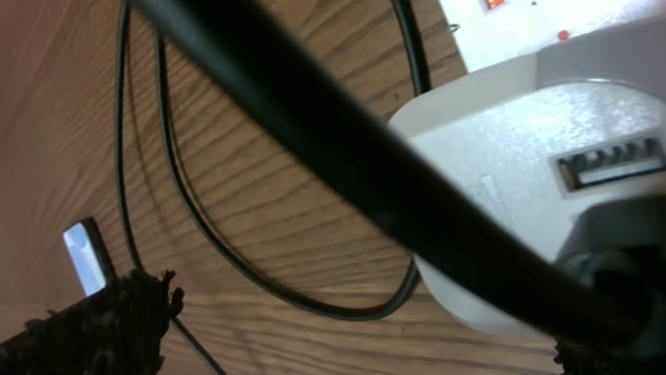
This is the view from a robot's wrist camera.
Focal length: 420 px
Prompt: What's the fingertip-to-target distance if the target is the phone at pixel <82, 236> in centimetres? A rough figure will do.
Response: 37

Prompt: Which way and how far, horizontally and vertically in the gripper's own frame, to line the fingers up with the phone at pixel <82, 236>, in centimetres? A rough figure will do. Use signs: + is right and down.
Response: [-26, 15]

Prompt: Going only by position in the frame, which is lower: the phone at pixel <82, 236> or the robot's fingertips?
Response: the robot's fingertips

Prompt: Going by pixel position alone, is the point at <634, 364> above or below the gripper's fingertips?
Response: below

